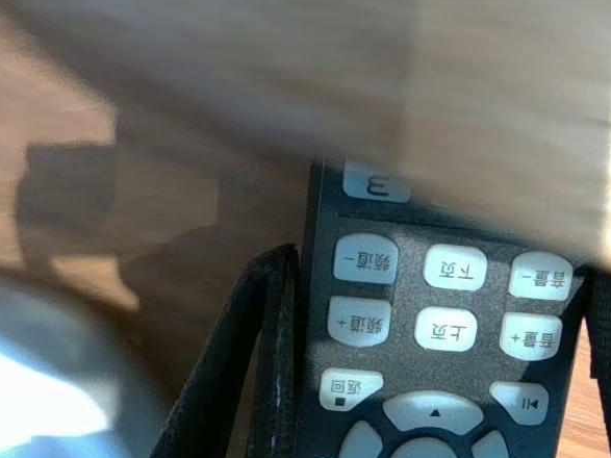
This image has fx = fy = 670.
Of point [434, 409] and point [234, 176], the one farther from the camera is point [234, 176].
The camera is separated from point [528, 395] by 10.9cm.
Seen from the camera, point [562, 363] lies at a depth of 10.8cm.
